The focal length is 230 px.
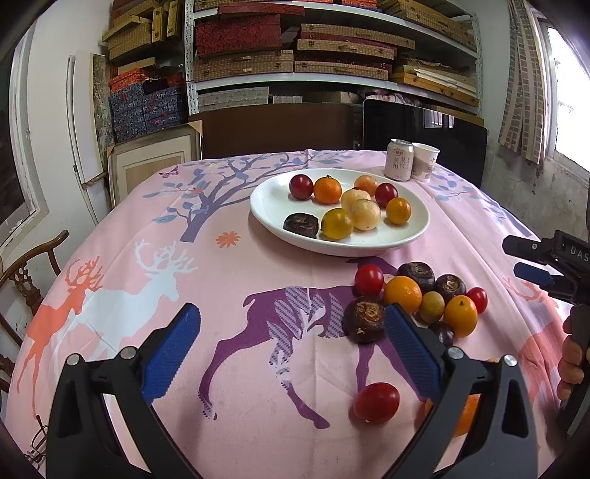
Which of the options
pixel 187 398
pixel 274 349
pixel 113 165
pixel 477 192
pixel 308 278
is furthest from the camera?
pixel 113 165

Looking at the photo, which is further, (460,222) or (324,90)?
(324,90)

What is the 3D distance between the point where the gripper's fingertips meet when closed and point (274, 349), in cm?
6.3

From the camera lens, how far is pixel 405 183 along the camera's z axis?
1.509 feet

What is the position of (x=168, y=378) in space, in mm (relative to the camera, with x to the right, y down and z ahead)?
(-50, 55, 70)

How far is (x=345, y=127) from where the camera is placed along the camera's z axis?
109.8 centimetres

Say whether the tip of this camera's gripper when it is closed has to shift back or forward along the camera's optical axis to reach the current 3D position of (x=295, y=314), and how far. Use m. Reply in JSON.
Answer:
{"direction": "forward", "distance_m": 0.064}

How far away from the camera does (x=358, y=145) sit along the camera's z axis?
114.9 cm

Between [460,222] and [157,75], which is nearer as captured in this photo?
[460,222]

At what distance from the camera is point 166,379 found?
0.07 m

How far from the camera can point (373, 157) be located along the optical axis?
60.3cm

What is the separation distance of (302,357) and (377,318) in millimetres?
67

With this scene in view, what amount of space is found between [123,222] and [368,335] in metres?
0.41

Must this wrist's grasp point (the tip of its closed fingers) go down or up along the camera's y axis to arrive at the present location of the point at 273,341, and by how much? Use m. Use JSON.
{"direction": "down", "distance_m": 0.046}

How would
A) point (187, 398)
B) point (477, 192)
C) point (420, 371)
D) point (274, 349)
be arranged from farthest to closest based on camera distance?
1. point (477, 192)
2. point (274, 349)
3. point (187, 398)
4. point (420, 371)

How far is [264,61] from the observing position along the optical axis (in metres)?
0.88

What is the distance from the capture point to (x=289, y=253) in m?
0.26

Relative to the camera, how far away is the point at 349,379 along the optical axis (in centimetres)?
14.3

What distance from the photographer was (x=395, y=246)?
21.4 cm

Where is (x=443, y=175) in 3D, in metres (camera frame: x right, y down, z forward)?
(0.408, -0.180, 0.490)

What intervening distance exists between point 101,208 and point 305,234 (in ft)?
4.78

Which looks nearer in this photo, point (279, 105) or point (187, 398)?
point (187, 398)

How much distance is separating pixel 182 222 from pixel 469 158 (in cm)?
163.3

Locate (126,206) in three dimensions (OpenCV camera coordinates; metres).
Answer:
(-0.342, -0.075, 0.375)

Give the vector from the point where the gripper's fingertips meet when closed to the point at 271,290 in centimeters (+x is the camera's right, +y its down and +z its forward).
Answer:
(-1.9, 1.2, 8.7)

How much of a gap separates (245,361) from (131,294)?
0.15 meters

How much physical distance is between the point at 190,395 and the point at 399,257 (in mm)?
258
